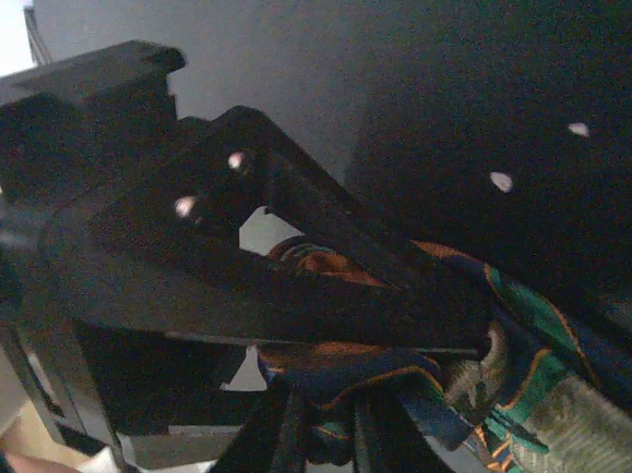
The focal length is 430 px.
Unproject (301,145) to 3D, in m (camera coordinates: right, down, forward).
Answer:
(-0.005, -0.030, 0.140)

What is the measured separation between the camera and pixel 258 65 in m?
0.149

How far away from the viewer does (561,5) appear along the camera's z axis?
2.80 inches

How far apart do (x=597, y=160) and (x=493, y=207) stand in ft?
0.071

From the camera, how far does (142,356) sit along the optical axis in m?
0.108

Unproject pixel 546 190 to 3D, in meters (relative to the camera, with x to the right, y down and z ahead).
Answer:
(0.044, -0.009, 0.080)

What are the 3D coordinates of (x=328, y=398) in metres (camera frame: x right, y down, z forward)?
(0.002, 0.030, 0.080)

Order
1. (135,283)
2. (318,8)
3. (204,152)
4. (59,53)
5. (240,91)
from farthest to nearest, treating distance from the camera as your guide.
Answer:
1. (59,53)
2. (240,91)
3. (318,8)
4. (204,152)
5. (135,283)

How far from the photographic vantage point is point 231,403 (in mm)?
106

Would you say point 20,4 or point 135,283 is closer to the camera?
point 135,283

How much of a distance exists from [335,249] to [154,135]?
5.0 cm

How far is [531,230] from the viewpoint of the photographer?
8.4 centimetres

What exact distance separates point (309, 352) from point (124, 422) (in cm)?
5.3

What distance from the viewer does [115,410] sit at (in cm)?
10.0

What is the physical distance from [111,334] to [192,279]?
0.033 meters

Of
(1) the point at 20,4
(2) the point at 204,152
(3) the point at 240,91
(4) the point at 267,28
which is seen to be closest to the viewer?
(2) the point at 204,152

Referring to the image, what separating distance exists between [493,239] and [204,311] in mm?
62

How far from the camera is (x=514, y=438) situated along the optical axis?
0.299ft

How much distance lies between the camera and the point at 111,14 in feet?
0.880

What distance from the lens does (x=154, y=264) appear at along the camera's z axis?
70mm

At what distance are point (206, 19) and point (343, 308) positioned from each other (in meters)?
0.145

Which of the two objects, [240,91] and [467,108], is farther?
[240,91]

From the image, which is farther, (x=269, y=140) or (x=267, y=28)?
(x=267, y=28)
